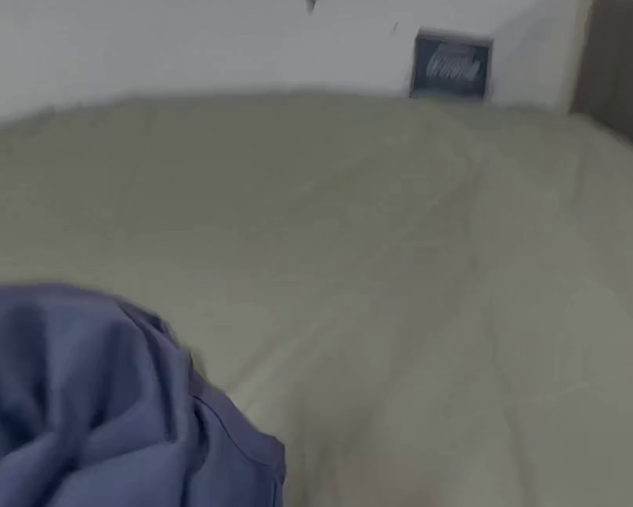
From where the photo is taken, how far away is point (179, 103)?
73.6cm

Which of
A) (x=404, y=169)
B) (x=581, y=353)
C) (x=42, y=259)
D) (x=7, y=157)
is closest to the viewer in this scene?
(x=581, y=353)

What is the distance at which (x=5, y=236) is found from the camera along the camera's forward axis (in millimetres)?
374

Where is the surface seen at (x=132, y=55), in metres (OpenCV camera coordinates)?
(-0.377, -0.434, 0.844)

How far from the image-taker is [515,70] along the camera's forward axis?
92.1 cm

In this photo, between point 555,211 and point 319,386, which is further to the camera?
point 555,211

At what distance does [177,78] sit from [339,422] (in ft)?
2.83

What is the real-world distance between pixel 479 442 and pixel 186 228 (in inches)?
11.34

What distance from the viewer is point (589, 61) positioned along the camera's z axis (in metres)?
0.77

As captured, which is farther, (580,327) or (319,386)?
(580,327)

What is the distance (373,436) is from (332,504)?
4.5cm

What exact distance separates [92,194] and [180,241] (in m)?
0.15

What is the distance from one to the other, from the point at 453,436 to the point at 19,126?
2.807 feet

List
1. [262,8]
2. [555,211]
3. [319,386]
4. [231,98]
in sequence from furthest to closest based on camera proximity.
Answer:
[262,8] → [231,98] → [555,211] → [319,386]

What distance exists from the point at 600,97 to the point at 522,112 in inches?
7.42

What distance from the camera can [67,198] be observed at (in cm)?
43.5

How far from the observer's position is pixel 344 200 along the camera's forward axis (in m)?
0.42

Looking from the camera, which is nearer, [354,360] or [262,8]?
[354,360]

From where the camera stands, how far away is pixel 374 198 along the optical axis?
0.43 meters

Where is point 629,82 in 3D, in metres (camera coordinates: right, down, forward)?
(0.566, -0.335, 0.658)

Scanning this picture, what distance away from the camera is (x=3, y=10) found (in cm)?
72.9

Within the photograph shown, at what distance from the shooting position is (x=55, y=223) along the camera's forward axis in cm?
39.1

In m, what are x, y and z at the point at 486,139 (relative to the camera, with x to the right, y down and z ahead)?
(0.239, -0.168, 0.598)
